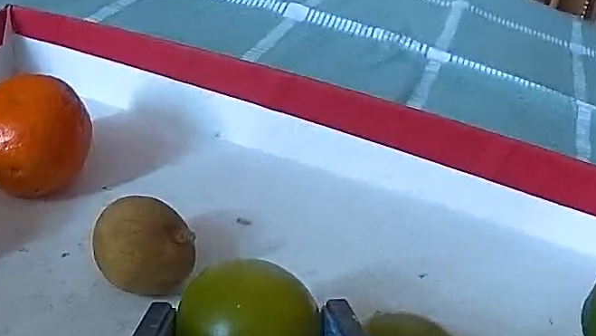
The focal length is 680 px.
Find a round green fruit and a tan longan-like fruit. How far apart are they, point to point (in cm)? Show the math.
Round green fruit: at (243, 322), depth ≈ 12.6 cm
Tan longan-like fruit: at (142, 241), depth ≈ 19.0 cm
Gap across the image ≈ 3.0 cm
Depth gap = 19.0 - 12.6 = 6.4 cm
Total distance = sqrt(gap across the image^2 + depth gap^2) = sqrt(3.0^2 + 6.4^2) = 7.1 cm
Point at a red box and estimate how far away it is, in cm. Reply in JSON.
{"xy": [345, 99], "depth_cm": 25.7}
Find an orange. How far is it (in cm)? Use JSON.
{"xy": [28, 135], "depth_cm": 21.4}
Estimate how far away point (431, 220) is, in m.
0.244
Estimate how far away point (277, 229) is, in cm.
23.4
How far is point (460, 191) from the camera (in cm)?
24.8
